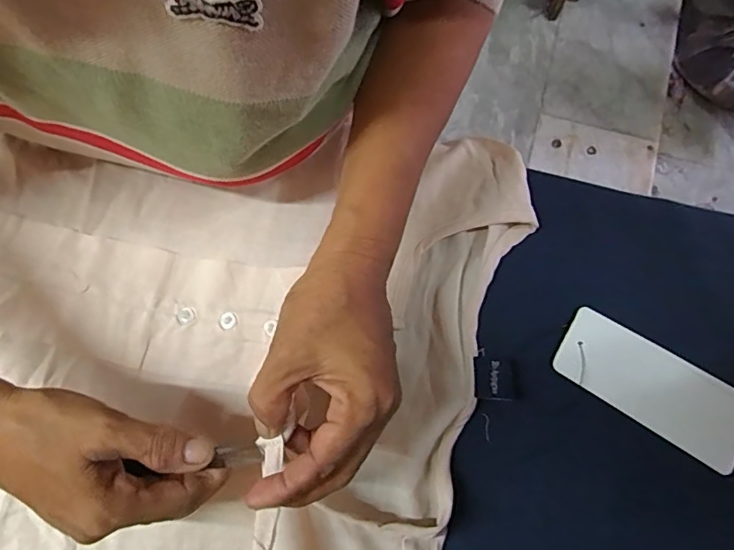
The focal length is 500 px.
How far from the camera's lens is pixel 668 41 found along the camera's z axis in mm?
1370

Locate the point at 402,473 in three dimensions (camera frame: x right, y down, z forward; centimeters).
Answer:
(2.1, 11.9, 30.1)

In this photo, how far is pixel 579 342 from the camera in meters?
0.325

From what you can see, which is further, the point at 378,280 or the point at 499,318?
the point at 499,318

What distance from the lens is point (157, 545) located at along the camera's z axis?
0.290m

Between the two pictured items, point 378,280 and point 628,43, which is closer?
point 378,280

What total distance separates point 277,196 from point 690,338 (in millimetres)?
282

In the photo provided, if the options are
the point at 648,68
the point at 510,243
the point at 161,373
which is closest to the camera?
the point at 161,373

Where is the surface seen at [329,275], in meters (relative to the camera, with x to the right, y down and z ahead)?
(-0.018, 0.000, 0.237)

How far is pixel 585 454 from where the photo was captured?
317 mm

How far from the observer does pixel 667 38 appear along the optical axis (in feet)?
4.488

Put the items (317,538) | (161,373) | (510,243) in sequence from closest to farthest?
(317,538) < (161,373) < (510,243)

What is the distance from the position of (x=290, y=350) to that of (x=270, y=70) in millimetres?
119

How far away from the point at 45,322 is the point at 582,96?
1346mm

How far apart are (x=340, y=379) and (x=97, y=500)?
12.2 cm

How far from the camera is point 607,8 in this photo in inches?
54.52

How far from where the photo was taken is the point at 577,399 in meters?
0.320

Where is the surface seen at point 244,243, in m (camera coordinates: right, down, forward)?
(-0.081, -0.021, 0.326)

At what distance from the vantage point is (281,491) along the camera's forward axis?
0.217 metres

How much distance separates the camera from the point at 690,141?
4.426 ft

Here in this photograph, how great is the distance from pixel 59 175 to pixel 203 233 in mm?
109

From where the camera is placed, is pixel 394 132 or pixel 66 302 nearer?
pixel 394 132

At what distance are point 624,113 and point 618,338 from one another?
1.170 m
